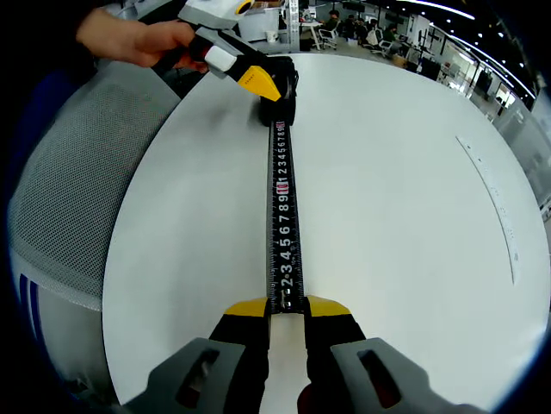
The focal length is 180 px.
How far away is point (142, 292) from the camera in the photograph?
0.131m

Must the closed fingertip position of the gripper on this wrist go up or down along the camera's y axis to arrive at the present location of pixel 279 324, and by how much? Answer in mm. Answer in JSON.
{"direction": "down", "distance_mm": 23}

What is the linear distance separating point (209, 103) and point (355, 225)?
32.3cm

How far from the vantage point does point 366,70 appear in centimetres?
35.7

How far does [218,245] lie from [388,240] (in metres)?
0.154

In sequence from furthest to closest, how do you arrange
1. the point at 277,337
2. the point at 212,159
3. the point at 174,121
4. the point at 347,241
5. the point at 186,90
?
1. the point at 186,90
2. the point at 174,121
3. the point at 212,159
4. the point at 347,241
5. the point at 277,337

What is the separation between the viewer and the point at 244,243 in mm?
153

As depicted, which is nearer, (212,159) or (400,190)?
(400,190)

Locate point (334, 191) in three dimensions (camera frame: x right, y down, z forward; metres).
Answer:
(0.051, -0.019, 0.172)

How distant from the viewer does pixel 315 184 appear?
177 millimetres

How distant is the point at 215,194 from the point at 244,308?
124 mm

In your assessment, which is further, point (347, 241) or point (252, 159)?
point (252, 159)

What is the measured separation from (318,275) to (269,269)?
0.040 m

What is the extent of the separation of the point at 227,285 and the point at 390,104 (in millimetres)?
382

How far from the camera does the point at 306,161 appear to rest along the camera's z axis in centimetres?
19.1

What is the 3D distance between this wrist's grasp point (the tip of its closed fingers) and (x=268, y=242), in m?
0.045

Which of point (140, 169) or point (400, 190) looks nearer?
point (400, 190)

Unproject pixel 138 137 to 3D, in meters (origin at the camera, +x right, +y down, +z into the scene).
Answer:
(-0.266, -0.137, 0.238)

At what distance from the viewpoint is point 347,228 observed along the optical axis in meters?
0.153

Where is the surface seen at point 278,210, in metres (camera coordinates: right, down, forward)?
(-0.003, -0.001, 0.149)

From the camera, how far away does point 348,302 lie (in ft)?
0.409

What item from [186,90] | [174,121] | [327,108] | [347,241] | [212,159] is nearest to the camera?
[347,241]

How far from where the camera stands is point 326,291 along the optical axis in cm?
13.0

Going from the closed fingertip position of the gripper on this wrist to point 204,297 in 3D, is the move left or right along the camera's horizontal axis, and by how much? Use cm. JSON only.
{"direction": "left", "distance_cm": 6.9}

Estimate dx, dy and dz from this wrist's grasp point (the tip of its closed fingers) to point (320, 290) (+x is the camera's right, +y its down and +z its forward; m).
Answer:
(0.026, -0.001, 0.005)

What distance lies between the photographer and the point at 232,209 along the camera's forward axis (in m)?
0.169

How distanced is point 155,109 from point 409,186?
456mm
